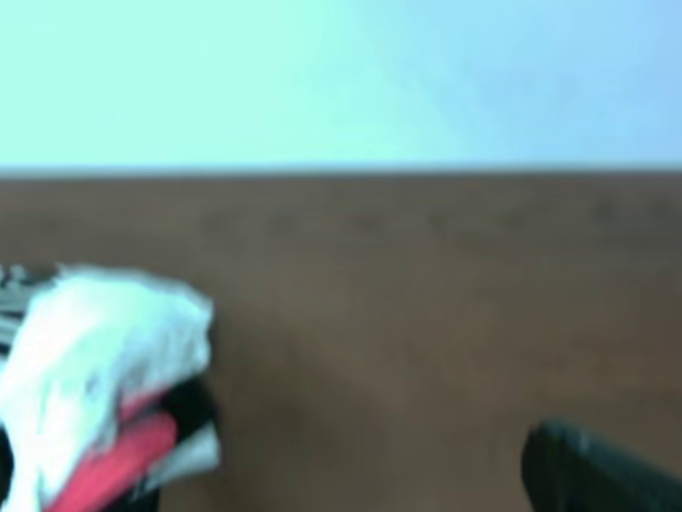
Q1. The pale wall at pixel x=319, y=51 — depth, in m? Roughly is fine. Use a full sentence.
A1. The distance from the camera to the pale wall at pixel x=319, y=51 is 0.64 m.

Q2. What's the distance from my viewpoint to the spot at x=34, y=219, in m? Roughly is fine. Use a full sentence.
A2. From where the picture was taken, the spot at x=34, y=219 is about 0.63 m away.

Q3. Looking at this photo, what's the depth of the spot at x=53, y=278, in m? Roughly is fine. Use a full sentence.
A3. From where the picture was taken, the spot at x=53, y=278 is about 0.43 m away.

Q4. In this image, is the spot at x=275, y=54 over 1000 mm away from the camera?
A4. No

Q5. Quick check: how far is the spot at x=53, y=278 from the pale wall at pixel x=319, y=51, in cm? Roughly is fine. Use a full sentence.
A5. The straight-line distance between the spot at x=53, y=278 and the pale wall at pixel x=319, y=51 is 40 cm.

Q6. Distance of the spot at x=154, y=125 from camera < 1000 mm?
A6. Yes

